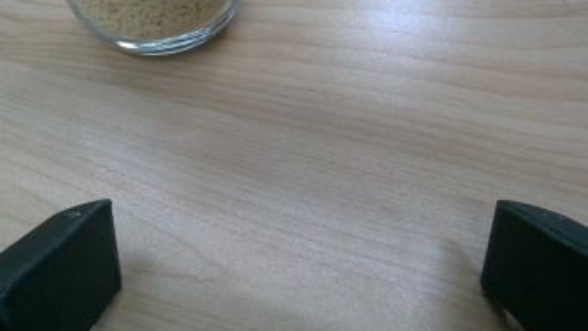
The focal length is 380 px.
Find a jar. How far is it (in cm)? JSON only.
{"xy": [154, 18], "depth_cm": 11.1}
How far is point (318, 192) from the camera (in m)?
0.107
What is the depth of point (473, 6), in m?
0.143
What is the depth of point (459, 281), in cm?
9.5
